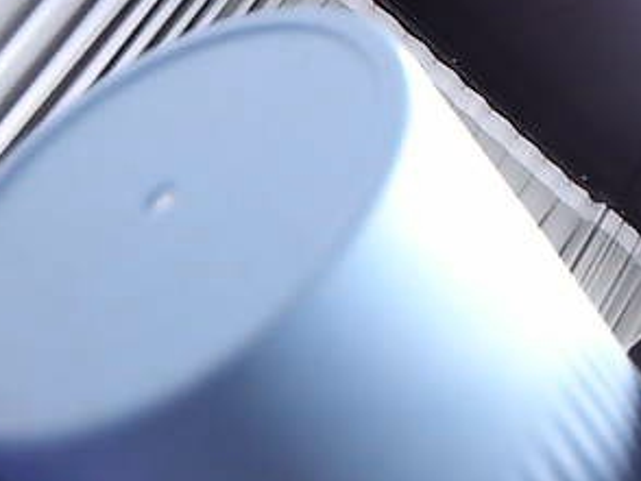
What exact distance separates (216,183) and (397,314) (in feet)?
0.078

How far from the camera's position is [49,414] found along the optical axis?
0.089m

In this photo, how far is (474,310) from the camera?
0.096m

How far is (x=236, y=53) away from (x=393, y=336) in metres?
0.042

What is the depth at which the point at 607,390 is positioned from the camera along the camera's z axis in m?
0.108

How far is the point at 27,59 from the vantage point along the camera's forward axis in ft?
9.572

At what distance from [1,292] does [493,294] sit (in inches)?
1.96

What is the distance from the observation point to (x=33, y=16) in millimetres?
2909

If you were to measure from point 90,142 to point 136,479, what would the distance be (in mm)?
42

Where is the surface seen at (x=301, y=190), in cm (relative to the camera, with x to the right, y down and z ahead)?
(-0.2, -0.5, 9.5)

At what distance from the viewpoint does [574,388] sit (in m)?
0.103

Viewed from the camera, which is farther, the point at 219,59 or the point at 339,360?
the point at 219,59

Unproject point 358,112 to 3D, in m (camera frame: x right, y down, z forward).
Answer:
(0.004, -0.013, 0.099)

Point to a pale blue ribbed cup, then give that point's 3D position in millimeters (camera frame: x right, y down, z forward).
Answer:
(221, 307), at (-9, 6, 89)

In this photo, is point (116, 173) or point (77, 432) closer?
point (77, 432)

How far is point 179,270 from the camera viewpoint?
0.311ft

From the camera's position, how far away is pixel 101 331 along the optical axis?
0.093 metres
